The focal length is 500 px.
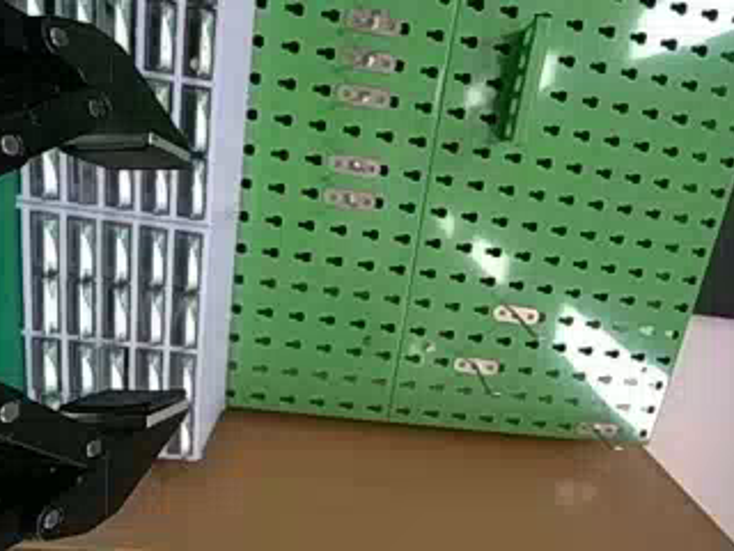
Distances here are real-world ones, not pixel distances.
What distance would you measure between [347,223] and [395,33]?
0.216 m

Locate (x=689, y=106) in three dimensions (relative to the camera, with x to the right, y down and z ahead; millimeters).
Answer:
(380, -199, 555)

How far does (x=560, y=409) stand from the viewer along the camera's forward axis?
66.8cm

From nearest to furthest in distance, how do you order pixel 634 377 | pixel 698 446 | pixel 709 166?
pixel 709 166 < pixel 634 377 < pixel 698 446

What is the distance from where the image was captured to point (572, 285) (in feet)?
2.022

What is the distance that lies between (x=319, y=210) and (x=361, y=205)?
0.160 feet

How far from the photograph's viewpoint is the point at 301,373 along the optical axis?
25.50 inches

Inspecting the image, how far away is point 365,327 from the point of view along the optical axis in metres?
0.629

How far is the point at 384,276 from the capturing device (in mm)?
610

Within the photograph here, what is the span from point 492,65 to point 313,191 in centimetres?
24.6

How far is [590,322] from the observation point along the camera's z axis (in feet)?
2.073

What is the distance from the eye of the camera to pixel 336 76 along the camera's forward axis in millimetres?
548

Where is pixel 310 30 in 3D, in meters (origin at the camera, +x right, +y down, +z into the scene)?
(-0.059, -0.261, 0.534)

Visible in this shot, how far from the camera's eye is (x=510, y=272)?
0.607 metres

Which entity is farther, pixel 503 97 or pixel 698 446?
pixel 698 446

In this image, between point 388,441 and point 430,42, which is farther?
point 388,441

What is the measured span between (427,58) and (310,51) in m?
0.127

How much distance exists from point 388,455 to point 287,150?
0.392 m

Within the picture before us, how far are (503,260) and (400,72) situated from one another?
25.1 cm

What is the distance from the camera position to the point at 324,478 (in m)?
0.566

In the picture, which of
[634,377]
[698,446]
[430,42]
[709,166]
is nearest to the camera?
[430,42]

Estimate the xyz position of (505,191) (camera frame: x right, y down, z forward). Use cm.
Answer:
(16.8, -10.1, 58.7)

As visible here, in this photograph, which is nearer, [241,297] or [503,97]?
[503,97]
